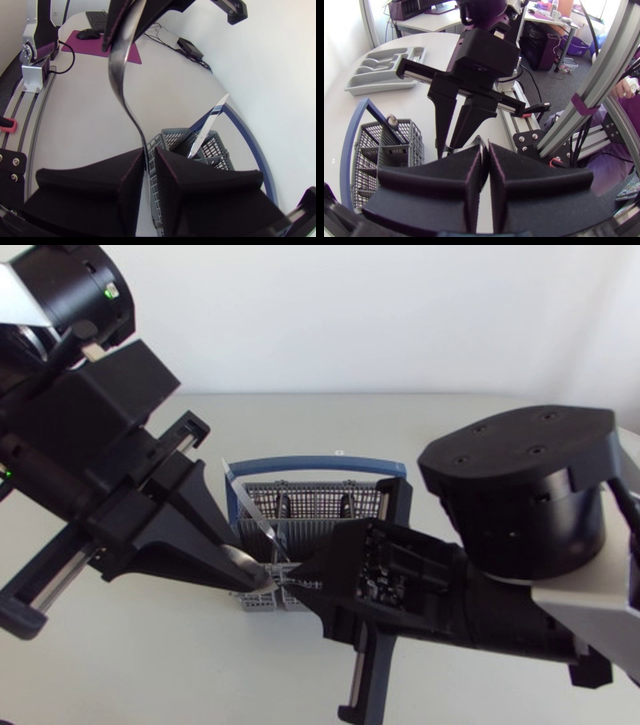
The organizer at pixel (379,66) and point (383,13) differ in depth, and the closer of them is the organizer at pixel (379,66).
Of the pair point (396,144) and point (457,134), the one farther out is point (396,144).
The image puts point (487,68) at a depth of 11.3 centimetres.
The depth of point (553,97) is 153.1 centimetres.
